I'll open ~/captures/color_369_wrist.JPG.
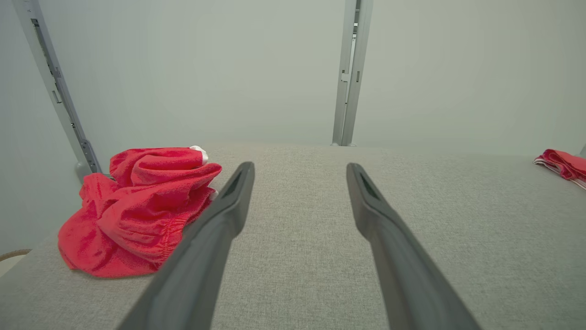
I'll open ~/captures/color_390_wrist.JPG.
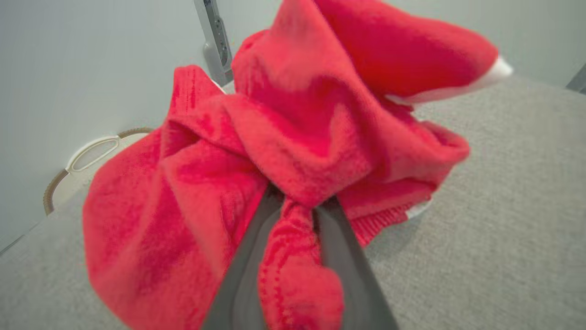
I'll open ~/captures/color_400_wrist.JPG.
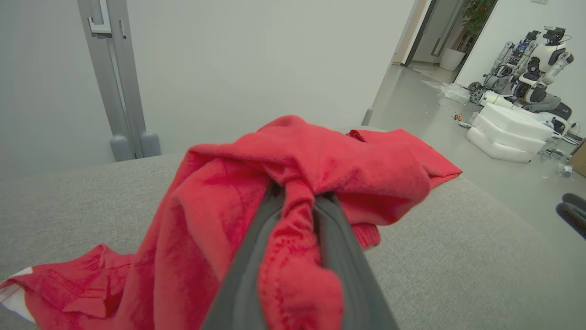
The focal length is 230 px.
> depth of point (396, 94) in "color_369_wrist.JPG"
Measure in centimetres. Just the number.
76.4
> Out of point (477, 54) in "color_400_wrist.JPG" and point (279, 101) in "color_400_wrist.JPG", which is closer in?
point (279, 101) in "color_400_wrist.JPG"
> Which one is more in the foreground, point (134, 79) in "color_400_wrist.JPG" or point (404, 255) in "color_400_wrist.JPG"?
point (404, 255) in "color_400_wrist.JPG"
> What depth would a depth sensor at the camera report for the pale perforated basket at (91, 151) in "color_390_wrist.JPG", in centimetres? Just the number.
44.8
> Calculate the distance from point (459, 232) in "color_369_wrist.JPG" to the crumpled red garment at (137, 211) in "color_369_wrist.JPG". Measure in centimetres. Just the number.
37.5
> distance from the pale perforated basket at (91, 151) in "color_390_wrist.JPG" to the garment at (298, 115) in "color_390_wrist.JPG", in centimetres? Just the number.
55.1
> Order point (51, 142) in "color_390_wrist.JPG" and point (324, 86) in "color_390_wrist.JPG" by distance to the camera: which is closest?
point (324, 86) in "color_390_wrist.JPG"
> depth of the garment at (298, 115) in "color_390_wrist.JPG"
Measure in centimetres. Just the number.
8.8
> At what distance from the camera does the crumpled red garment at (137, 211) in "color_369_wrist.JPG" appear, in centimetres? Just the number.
21.7
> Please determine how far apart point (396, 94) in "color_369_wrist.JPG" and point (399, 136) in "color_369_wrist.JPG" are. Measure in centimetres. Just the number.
16.4
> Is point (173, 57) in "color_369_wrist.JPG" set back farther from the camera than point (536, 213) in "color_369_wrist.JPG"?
Yes
